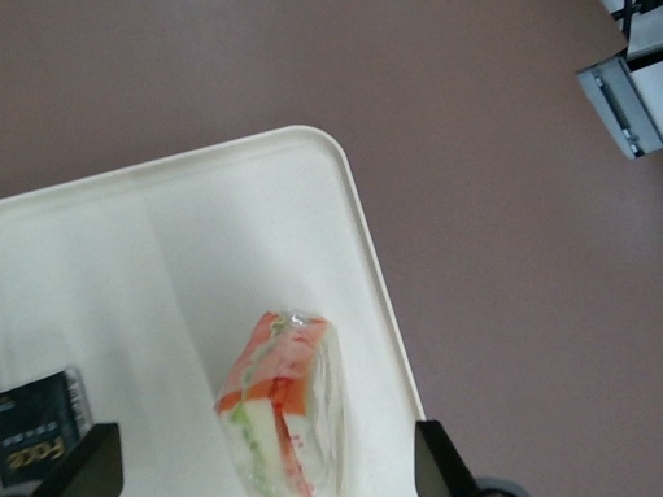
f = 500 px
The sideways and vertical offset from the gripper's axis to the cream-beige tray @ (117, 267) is 117mm to the left and 21mm up.
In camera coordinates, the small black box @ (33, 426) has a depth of 290mm.
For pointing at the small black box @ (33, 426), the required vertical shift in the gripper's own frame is down.
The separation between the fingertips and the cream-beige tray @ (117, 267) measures 220mm.
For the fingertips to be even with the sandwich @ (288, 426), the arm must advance 61mm.
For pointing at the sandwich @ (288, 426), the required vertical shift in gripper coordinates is down.
